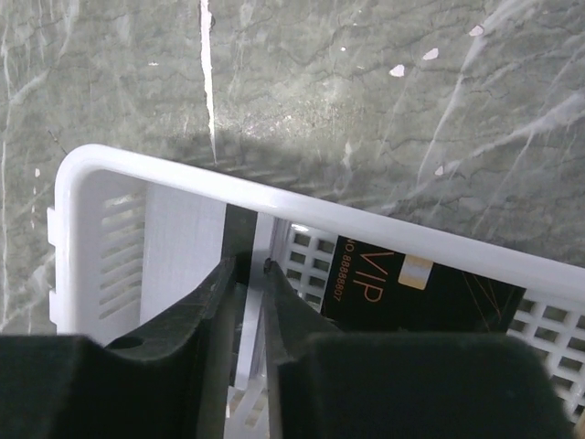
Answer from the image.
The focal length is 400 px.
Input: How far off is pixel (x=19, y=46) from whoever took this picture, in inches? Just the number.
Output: 6.8
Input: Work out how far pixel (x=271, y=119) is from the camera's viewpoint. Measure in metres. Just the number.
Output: 0.148
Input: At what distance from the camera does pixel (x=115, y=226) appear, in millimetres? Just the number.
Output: 153
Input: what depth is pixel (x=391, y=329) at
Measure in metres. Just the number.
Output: 0.140
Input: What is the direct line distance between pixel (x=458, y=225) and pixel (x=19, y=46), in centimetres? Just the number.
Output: 20.3
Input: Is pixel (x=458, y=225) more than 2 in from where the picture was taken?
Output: Yes.
